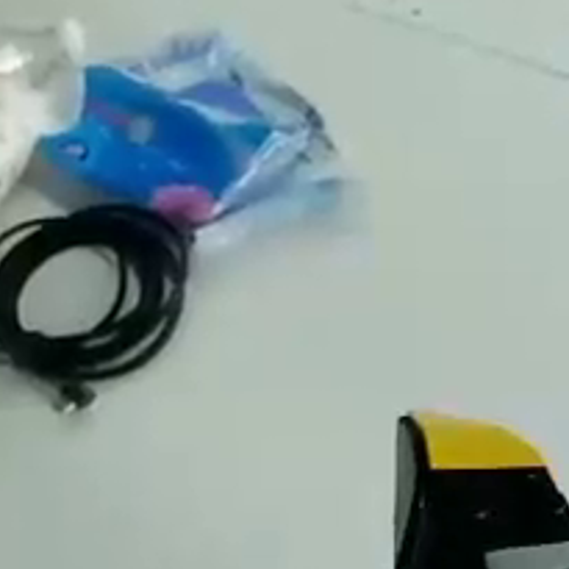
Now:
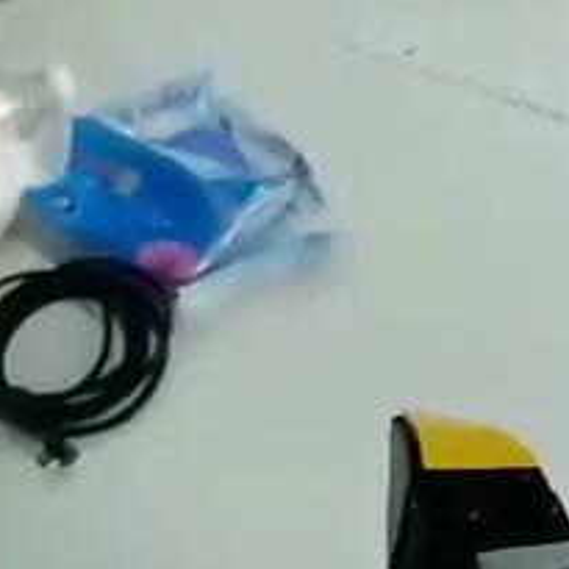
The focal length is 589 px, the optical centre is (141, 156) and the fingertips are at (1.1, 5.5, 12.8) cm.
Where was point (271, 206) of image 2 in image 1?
[285, 152]
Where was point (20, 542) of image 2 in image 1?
[35, 491]
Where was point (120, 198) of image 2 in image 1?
[136, 145]
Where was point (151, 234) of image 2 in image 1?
[166, 179]
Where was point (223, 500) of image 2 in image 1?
[241, 446]
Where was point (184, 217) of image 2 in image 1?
[200, 162]
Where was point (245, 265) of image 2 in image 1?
[261, 207]
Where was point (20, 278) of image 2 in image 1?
[34, 226]
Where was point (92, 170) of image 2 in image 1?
[106, 119]
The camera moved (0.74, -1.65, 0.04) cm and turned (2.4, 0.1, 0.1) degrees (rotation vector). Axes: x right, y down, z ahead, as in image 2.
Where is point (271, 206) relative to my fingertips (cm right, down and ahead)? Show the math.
Match in image 1: (285, 152)
Lens distortion: small
With the camera's turn undone = (285, 152) rotated by (-2.4, -0.1, -0.1) degrees = (284, 176)
Shift in y = 176 - 206 = -30 px
Pixels from centre = 176 - 156 = 20 px
Depth = (focal length × move down - pixels from centre × move ahead) / shift = (589 × (-1.65) - 20 × 0.04) / (-30) = (-971.85 - 0.8) / (-30) = -972.65 / (-30) = 32.4 cm
Right of the camera ≈ 7.3 cm
Down from the camera ≈ 2.8 cm
Offset = (right, down, depth) - fingertips = (7.3, 2.8, 32.4) - (1.1, 5.5, 12.8) = (6.2, -2.7, 19.6) cm
Between the fingers? no
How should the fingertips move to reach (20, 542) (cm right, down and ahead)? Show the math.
Match in image 1: (35, 491)
Lens distortion: too large to triangulate
Depth by eye ≈ 20.5 cm
Right of the camera ≈ -5.1 cm
Down from the camera ≈ 16.3 cm
Offset = (right, down, depth) - fingertips = (-5.1, 16.3, 20.5) - (1.1, 5.5, 12.8) = (-6.2, 10.8, 7.7) cm
Between the fingers? no
